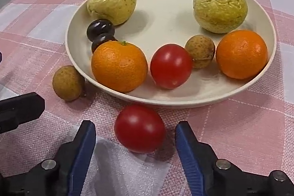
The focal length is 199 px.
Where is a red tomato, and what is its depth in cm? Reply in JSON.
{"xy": [139, 129], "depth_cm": 10.9}
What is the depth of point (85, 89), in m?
0.163
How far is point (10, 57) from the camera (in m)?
0.214
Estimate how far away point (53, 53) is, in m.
0.202
